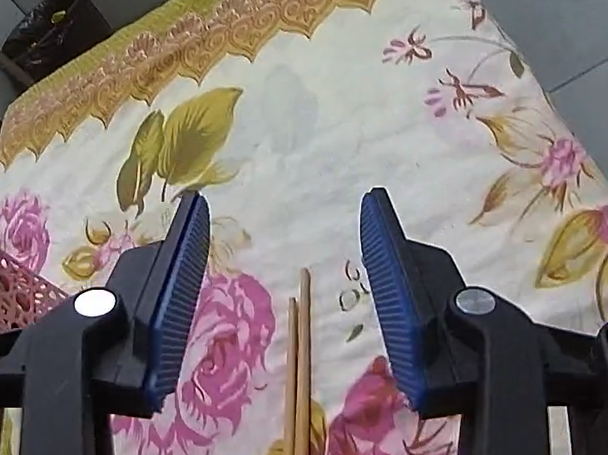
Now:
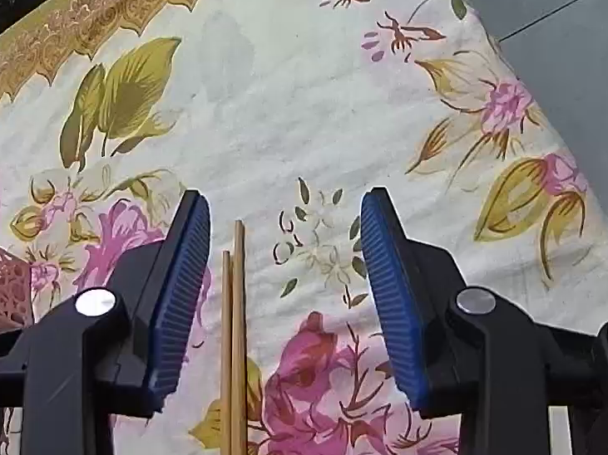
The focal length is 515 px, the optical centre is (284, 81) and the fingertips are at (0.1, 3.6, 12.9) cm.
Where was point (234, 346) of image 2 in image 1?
[299, 389]
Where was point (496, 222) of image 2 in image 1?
[555, 269]
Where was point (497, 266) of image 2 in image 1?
[556, 310]
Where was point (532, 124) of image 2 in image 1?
[588, 178]
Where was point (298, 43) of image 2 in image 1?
[361, 98]
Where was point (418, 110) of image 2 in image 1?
[480, 164]
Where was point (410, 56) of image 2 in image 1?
[471, 113]
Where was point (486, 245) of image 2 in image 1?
[546, 291]
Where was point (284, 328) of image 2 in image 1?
[349, 371]
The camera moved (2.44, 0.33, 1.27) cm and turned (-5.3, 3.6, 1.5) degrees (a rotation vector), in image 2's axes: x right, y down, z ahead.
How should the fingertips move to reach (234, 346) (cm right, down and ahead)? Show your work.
In image 1: (299, 389)
Lens distortion: too large to triangulate
Depth by eye ≈ 26.1 cm
Right of the camera ≈ -2.8 cm
Down from the camera ≈ 15.0 cm
Offset = (right, down, depth) - fingertips = (-2.8, 15.0, 26.1) - (0.1, 3.6, 12.9) = (-2.9, 11.4, 13.2) cm
Between the fingers? no
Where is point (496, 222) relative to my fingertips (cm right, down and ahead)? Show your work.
In image 1: (555, 269)
Lens distortion: too large to triangulate
Depth by eye ≈ 24.1 cm
Right of the camera ≈ 10.9 cm
Down from the camera ≈ 7.2 cm
Offset = (right, down, depth) - fingertips = (10.9, 7.2, 24.1) - (0.1, 3.6, 12.9) = (10.8, 3.6, 11.2) cm
Between the fingers? no
